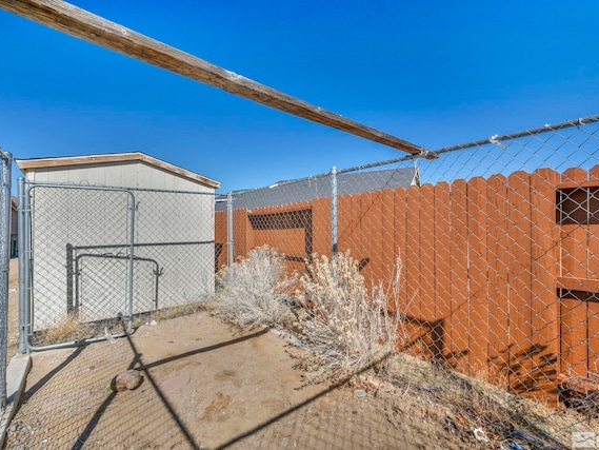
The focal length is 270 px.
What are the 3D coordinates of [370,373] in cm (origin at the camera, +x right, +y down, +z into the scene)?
(65, 136, 244)

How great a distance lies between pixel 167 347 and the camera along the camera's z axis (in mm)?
3322

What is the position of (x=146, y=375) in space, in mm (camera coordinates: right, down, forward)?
(-1522, 1501, 2642)

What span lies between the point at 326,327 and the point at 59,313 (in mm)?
4027

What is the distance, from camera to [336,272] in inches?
114

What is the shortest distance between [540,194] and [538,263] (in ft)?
1.80

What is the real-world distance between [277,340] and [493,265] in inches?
98.4

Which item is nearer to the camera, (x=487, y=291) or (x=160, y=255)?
(x=487, y=291)

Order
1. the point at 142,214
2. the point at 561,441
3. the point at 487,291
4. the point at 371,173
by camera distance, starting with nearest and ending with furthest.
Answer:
the point at 561,441
the point at 487,291
the point at 142,214
the point at 371,173

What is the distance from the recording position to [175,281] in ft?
16.1

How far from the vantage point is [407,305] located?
9.35 ft

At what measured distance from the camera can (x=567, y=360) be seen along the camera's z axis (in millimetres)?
2021

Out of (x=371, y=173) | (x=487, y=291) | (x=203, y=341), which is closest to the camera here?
(x=487, y=291)

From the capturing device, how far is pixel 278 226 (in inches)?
208

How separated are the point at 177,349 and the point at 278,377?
1481 millimetres

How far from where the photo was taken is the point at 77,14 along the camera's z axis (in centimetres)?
121

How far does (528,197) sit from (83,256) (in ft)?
18.4

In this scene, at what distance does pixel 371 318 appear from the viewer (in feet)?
8.78

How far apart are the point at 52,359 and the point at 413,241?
431cm

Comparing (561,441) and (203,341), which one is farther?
(203,341)

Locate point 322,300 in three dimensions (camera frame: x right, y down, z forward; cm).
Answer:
(28, 90, 316)

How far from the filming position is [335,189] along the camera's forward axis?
10.4 feet
